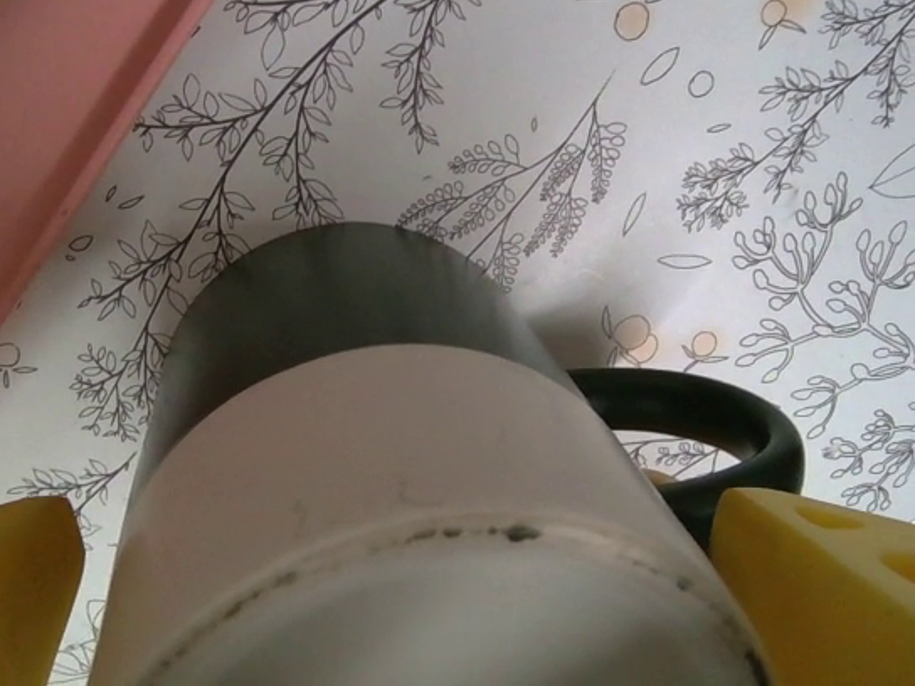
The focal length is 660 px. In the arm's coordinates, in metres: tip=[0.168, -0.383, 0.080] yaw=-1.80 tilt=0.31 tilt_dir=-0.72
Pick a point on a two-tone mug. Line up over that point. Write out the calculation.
Two-tone mug: at (377, 468)
Going straight down, the gripper lands at: (352, 384)
Gap right in the image ~ -0.006 m (measured parallel to the ground, though from here the point appears right of the landing spot)
Gap up in the image ~ 0.023 m (measured parallel to the ground, though from here the point appears below the landing spot)
Image right, in the arm's axes = (cos(yaw), sin(yaw)) = (cos(-1.80), sin(-1.80)) = (-0.227, -0.974)
Image up, in the arm's axes = (-sin(yaw), cos(yaw)) = (0.974, -0.227)
Move = gap right * image right + gap up * image up = -0.006 * (-0.227, -0.974) + 0.023 * (0.974, -0.227) = (0.024, 0.001) m
Goal = tip + move = (0.168, -0.383) + (0.024, 0.001) = (0.192, -0.382) m
Length of the move = sqrt(0.024**2 + 0.001**2) = 0.024 m
Lined up before moving (within 0.02 m)? 0.024 >= 0.02, so no
